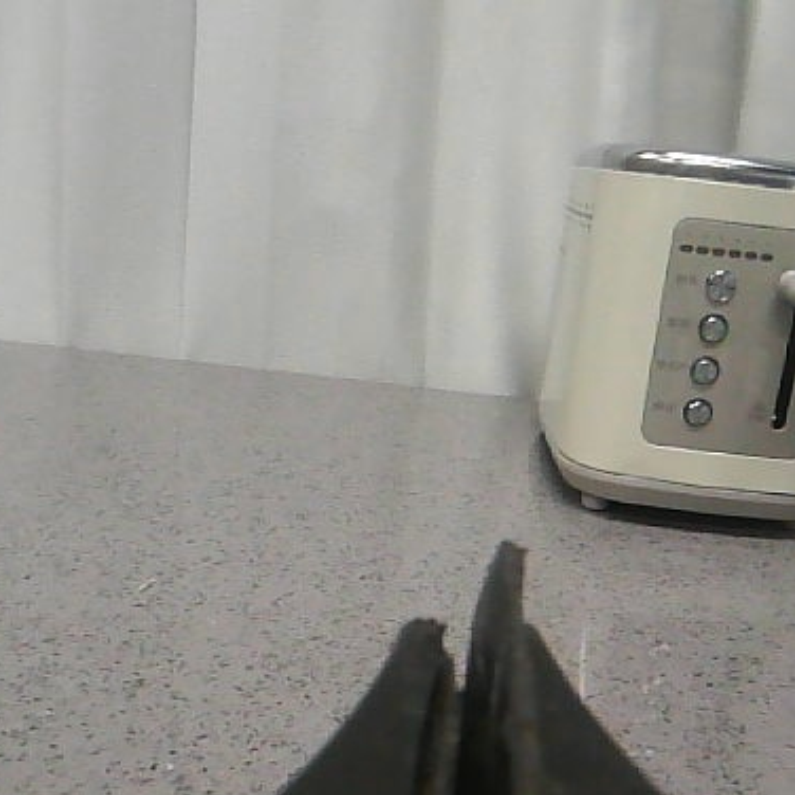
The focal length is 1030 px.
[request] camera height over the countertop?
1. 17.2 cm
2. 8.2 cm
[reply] 1. 17.2 cm
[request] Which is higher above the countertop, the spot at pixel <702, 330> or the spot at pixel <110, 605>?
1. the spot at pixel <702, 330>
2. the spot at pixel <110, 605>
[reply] 1. the spot at pixel <702, 330>
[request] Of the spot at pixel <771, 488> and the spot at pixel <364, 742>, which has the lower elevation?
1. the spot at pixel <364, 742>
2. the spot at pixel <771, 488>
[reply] 2. the spot at pixel <771, 488>
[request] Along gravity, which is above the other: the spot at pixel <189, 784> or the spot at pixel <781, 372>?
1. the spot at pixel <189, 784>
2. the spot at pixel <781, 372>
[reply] 2. the spot at pixel <781, 372>
